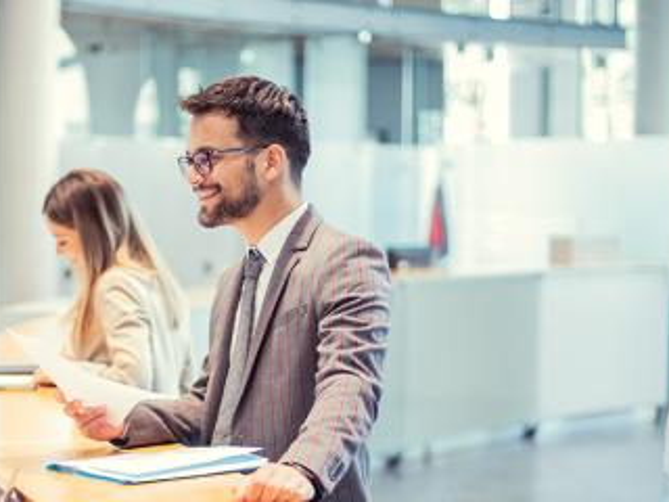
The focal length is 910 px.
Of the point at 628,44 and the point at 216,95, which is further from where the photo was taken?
the point at 628,44

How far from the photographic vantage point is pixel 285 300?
1.63 meters

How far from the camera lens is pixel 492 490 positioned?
486 cm

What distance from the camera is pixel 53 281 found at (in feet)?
20.2

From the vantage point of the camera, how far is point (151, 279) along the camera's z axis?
9.06ft

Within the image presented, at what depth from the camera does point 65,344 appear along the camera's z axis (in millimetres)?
3327

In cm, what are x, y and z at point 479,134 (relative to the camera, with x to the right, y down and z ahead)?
(152, -123, 987)

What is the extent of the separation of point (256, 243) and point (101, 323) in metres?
1.18

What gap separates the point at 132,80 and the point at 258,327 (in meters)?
7.98

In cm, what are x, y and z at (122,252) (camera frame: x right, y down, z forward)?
(-66, 0, 277)

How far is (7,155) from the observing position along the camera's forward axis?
19.3 ft

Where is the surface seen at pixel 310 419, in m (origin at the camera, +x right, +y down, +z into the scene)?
(-0.04, 0.27, 1.47)

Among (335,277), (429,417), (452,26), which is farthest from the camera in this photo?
(452,26)

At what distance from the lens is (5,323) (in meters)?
5.00

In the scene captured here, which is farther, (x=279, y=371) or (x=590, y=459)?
(x=590, y=459)

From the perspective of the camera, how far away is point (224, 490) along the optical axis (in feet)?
4.82

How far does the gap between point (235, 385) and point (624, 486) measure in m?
3.92

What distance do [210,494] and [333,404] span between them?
0.81ft

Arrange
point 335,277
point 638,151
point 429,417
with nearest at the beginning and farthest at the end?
1. point 335,277
2. point 429,417
3. point 638,151

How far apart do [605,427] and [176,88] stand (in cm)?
533

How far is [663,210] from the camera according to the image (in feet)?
23.5

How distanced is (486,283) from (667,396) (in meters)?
1.89

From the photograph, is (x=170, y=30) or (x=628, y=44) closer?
(x=628, y=44)
